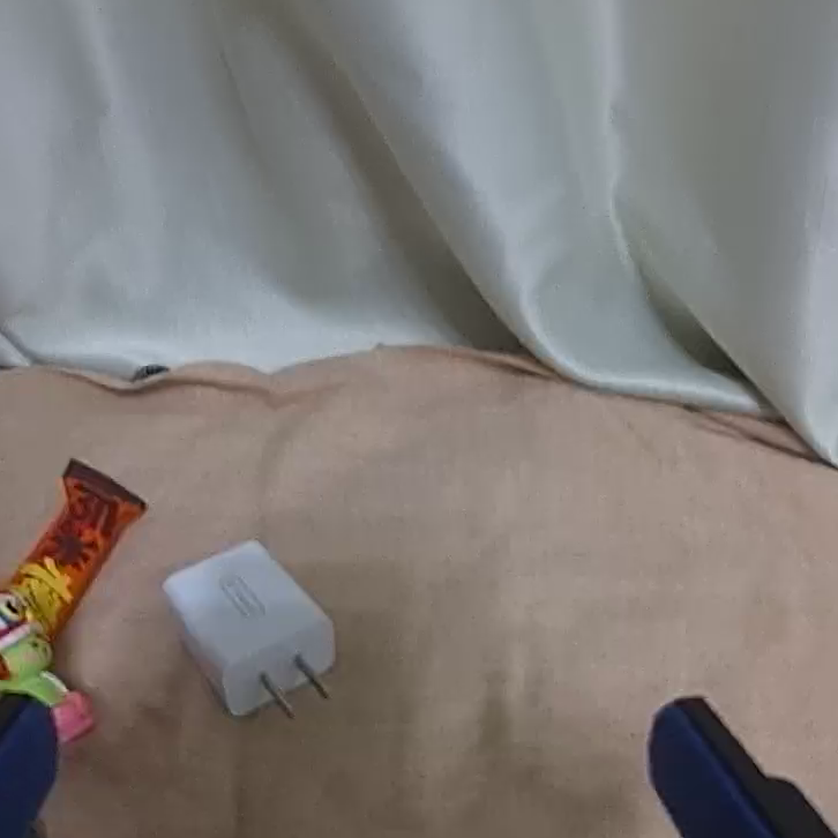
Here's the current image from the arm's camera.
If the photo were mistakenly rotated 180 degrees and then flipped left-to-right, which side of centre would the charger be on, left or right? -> Left.
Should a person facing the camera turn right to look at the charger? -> Yes.
